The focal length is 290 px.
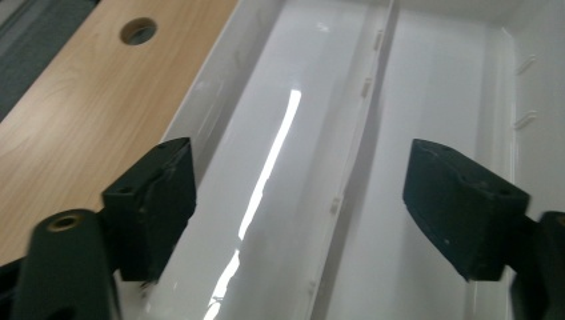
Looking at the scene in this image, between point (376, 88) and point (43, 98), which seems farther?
point (43, 98)

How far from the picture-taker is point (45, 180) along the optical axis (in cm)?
28.5

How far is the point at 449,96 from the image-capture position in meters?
0.24

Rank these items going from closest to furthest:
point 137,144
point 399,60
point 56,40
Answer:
1. point 399,60
2. point 137,144
3. point 56,40

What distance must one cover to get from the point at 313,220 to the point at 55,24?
1637mm

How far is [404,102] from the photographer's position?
0.24m

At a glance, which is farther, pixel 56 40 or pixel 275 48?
pixel 56 40

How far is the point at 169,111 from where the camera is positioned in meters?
0.31

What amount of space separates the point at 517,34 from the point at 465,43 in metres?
0.04

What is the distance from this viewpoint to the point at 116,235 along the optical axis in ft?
0.24

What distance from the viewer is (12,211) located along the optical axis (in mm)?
275

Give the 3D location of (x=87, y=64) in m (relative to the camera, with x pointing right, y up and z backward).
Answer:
(-0.236, 0.116, -0.347)

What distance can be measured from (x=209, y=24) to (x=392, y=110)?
9.95 inches

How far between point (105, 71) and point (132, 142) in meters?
0.11

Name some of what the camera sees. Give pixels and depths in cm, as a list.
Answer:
- bin (373, 134): 23.1 cm

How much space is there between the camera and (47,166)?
0.960ft

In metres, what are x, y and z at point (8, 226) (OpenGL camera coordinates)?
(-0.256, -0.061, -0.268)

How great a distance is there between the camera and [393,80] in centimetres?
25.0
